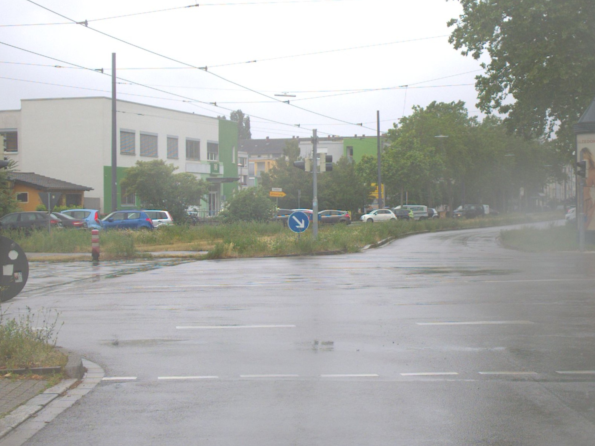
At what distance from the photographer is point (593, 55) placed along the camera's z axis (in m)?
49.0

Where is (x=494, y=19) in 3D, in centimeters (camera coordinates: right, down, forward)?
(755, -774, 5010)

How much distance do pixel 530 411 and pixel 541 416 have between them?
0.21m

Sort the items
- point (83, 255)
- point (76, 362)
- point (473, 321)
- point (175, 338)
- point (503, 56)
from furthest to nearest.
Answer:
point (503, 56) > point (83, 255) > point (473, 321) > point (175, 338) > point (76, 362)

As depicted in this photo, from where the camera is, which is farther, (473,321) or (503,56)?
(503,56)

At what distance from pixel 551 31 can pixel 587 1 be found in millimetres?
1693

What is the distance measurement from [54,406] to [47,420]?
0.61 m

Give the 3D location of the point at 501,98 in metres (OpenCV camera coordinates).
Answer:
(8.68, -5.25, 55.56)

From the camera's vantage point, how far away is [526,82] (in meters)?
57.5

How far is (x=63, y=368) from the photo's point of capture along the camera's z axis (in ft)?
35.8

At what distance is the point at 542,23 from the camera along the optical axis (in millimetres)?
49559

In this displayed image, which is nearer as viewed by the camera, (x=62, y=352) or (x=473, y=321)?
(x=62, y=352)

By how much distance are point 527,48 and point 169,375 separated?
43394mm

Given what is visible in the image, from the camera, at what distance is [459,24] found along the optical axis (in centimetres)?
5521

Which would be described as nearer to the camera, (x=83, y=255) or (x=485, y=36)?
(x=83, y=255)

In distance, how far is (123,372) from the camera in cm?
1165

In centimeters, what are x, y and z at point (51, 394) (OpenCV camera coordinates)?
(-191, 132, 1013)

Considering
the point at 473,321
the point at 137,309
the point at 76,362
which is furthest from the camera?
the point at 137,309

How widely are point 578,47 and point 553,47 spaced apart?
9.37 feet

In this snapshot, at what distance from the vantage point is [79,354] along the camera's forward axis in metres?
11.6

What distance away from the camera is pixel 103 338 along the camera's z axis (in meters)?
14.5

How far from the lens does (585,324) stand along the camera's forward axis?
15969 millimetres

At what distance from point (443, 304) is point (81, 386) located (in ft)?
29.1
